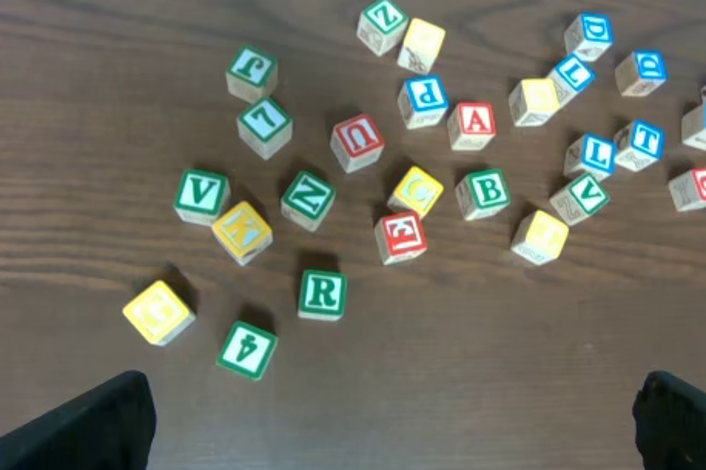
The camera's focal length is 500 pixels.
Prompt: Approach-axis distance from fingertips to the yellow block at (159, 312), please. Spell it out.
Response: nineteen centimetres

